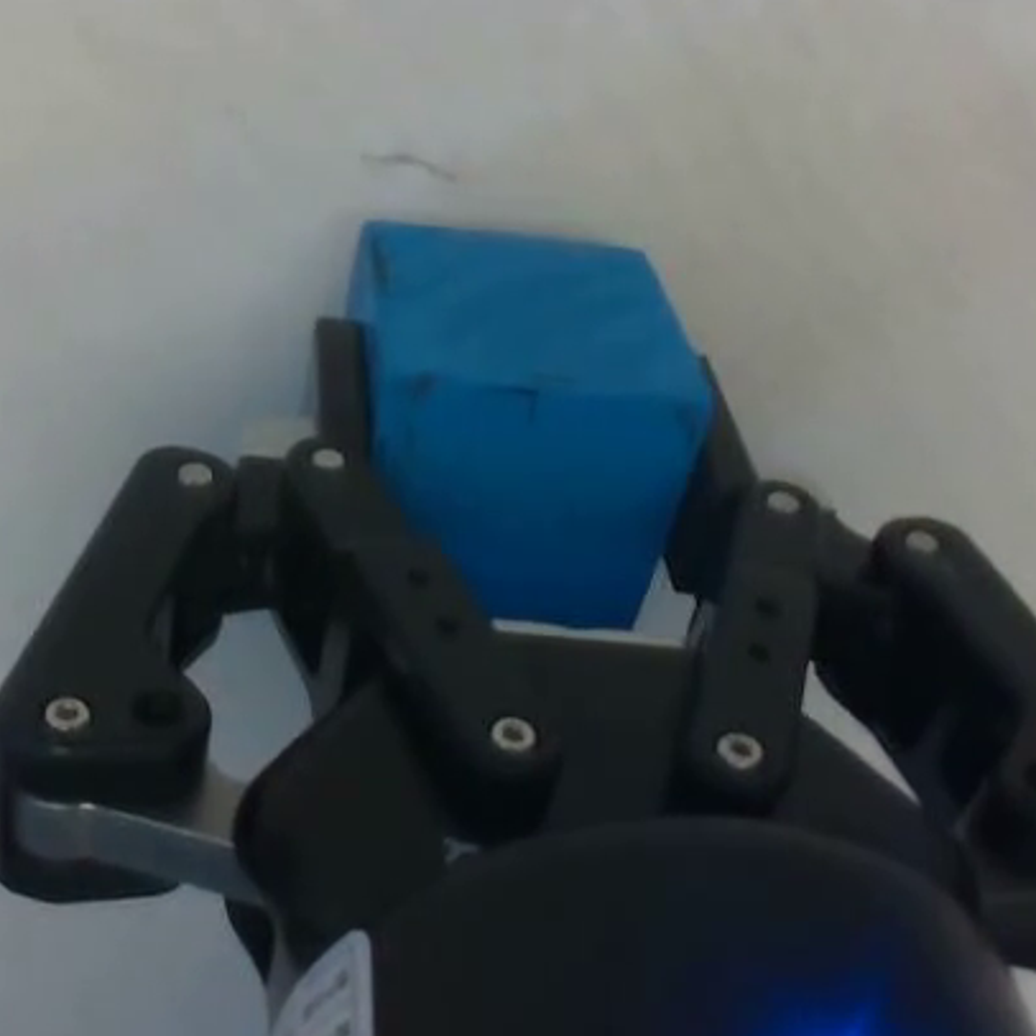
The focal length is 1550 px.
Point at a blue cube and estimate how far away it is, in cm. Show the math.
Pixel: (529, 407)
Opposite edges: (370, 412), (699, 448)
Size in the image = √((699 − 370)² + (448 − 412)²) = 331 px
Real size ≈ 4.6 cm
Depth = focal length × real size ÷ size in the image = 1550 × 4.6 ÷ 331 = 21.5 cm
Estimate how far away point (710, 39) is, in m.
0.255
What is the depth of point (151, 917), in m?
0.383
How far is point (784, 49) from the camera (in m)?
0.257
